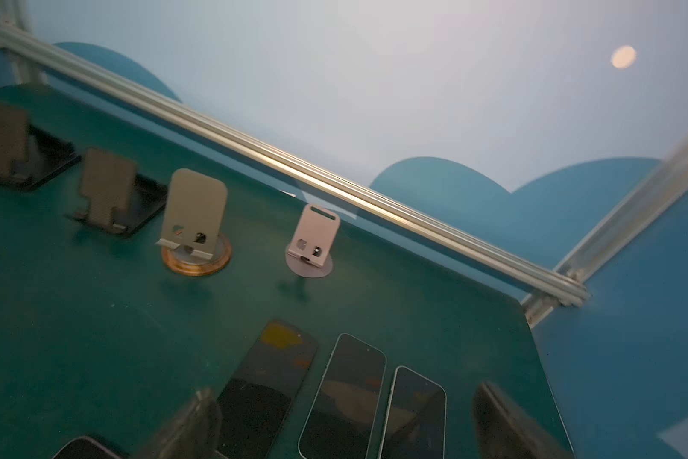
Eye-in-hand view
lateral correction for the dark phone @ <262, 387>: left
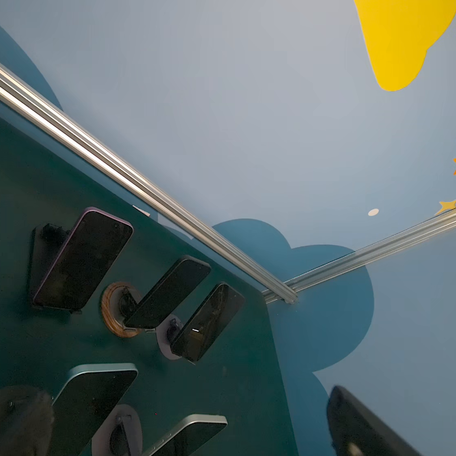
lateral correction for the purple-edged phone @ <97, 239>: left
